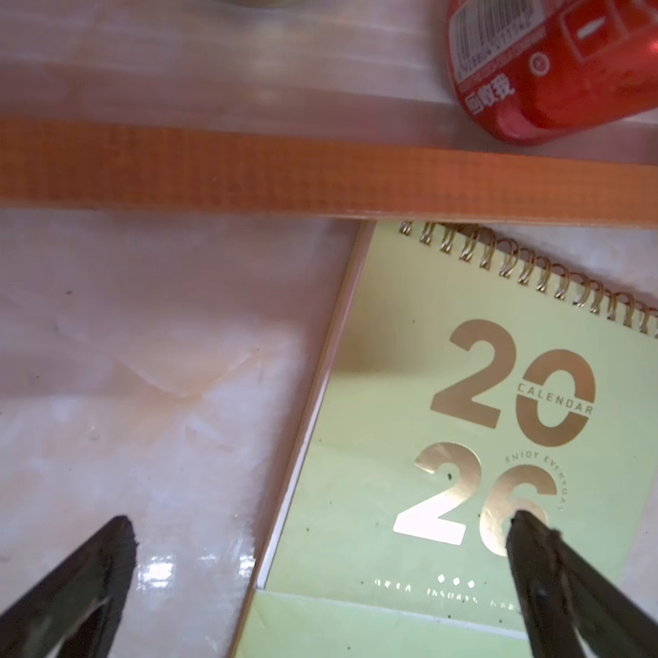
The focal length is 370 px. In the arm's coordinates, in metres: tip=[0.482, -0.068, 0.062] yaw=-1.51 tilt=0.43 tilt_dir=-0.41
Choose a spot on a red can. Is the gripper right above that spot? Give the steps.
Red can: at (558, 67)
Spot straight below the gripper: (296, 468)
Gap right in the picture ≈ 0.061 m
Gap up in the picture ≈ 0.110 m
Picture right, in the arm's axes = (cos(yaw), sin(yaw)) = (cos(-1.51), sin(-1.51)) = (0.061, -0.998)
Picture up, in the arm's axes = (-sin(yaw), cos(yaw)) = (0.998, 0.061)
Move = gap right × picture right + gap up × picture up = 0.061 × (0.061, -0.998) + 0.110 × (0.998, 0.061) = (0.114, -0.054) m
New position = tip + move = (0.482, -0.068) + (0.114, -0.054) = (0.596, -0.122) m
Length of the move = √(0.114² + (-0.054)²) = 0.126 m
Lined up (within 0.02 m)? 0.126 ≥ 0.02, so no
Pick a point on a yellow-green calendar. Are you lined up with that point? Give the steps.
Yellow-green calendar: at (499, 380)
Spot straight below the gripper: (296, 468)
Gap right in the picture ≈ 0.081 m
Gap up in the picture ≈ 0.024 m
Picture right, in the arm's axes = (cos(yaw), sin(yaw)) = (cos(-1.51), sin(-1.51)) = (0.061, -0.998)
Picture up, in the arm's axes = (-sin(yaw), cos(yaw)) = (0.998, 0.061)
Move = gap right × picture right + gap up × picture up = 0.081 × (0.061, -0.998) + 0.024 × (0.998, 0.061) = (0.029, -0.079) m
New position = tip + move = (0.482, -0.068) + (0.029, -0.079) = (0.511, -0.147) m
Length of the move = √(0.029² + (-0.079)²) = 0.084 m
Lined up (within 0.02 m)? 0.084 ≥ 0.02, so no
